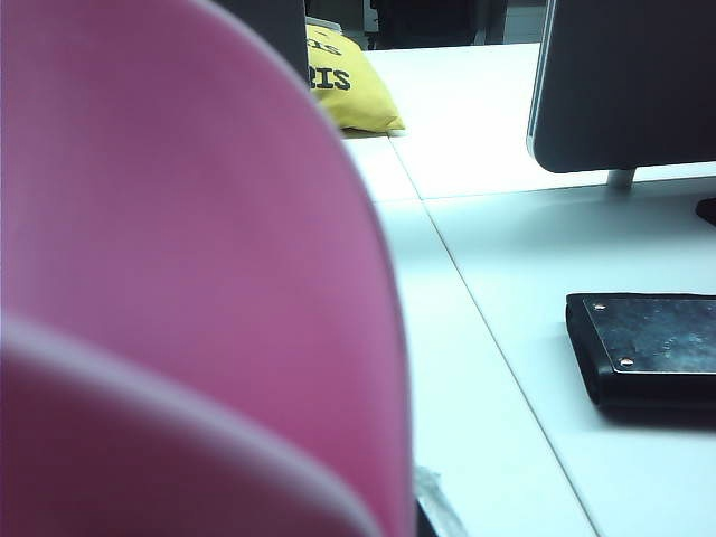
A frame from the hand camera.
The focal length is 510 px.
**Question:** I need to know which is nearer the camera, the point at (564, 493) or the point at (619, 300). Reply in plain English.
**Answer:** The point at (564, 493), it seems.

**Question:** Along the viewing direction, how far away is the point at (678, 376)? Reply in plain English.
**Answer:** Approximately 25.7 centimetres.

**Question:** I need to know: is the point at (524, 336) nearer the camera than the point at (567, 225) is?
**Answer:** Yes.

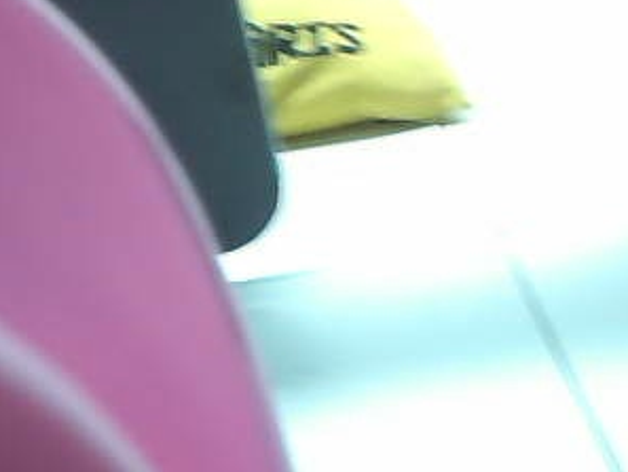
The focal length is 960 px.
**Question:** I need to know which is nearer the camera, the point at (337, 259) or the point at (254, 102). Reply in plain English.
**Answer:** The point at (254, 102), it seems.

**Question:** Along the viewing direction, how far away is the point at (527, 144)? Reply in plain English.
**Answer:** Approximately 59.9 centimetres.

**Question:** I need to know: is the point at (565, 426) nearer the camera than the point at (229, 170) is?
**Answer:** Yes.

